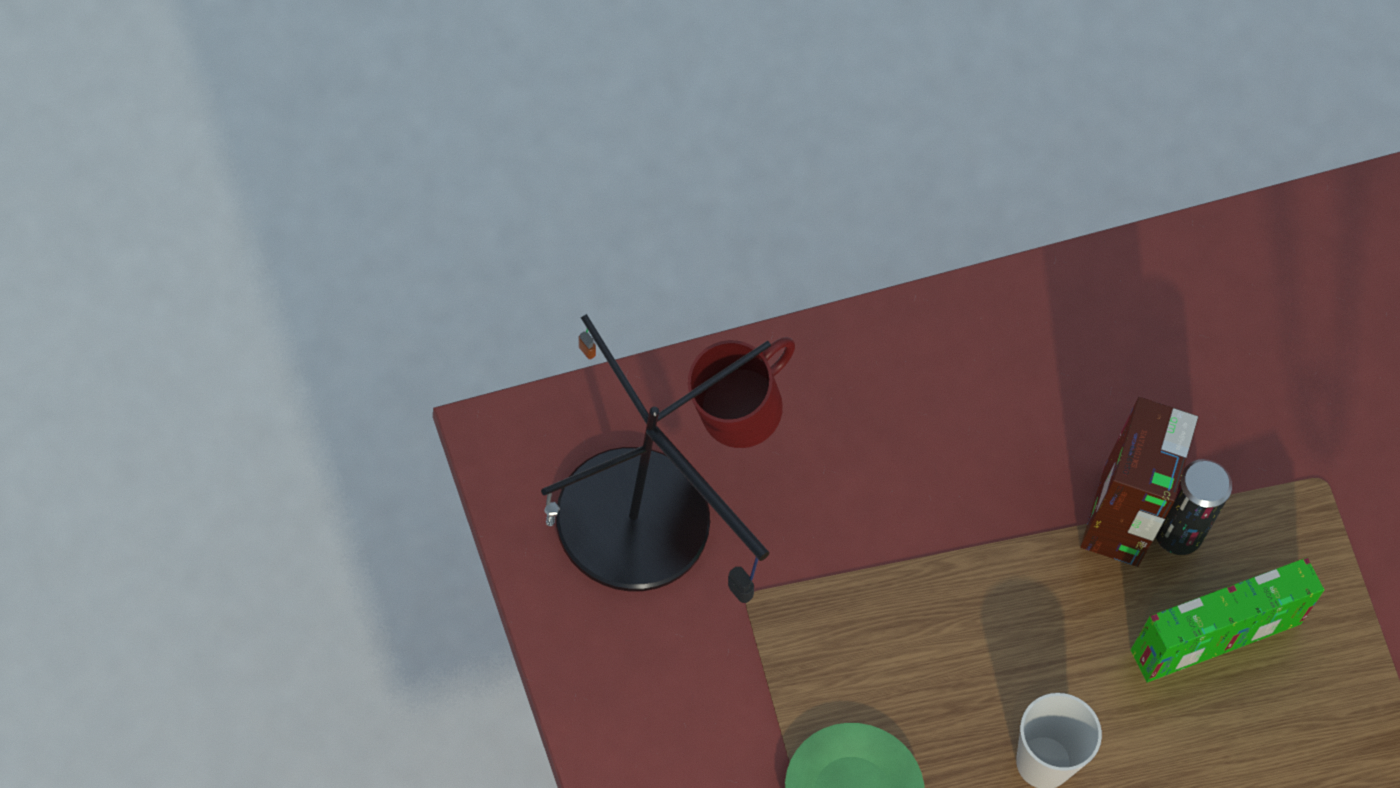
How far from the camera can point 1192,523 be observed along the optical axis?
3.513 metres

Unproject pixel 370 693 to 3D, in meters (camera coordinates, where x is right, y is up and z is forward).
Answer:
(-0.421, -0.382, 4.395)

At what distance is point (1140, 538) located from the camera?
352.1cm

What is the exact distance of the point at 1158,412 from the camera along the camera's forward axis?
3.467 meters

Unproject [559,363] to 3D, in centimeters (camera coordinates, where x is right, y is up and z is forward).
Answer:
(-18.9, 4.1, 462.3)

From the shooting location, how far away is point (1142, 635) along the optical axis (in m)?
3.492

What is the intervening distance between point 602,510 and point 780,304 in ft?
3.936

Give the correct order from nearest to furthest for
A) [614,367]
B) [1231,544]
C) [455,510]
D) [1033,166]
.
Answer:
[614,367] → [1231,544] → [455,510] → [1033,166]

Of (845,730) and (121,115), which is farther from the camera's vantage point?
(121,115)

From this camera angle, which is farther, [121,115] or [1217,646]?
[121,115]

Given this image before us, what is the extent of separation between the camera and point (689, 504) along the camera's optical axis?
355.0 centimetres

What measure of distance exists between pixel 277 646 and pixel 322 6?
962mm

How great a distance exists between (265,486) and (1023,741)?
1.443 m

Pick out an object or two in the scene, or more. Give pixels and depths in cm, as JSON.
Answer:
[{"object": "box", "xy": [1226, 619], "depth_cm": 346.0}, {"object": "plug", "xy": [587, 345], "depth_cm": 334.7}]

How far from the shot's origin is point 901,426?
3628 mm

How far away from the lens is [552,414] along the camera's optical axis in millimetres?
3594

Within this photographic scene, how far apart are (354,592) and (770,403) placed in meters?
1.201

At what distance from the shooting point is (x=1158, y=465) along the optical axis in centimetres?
344.2
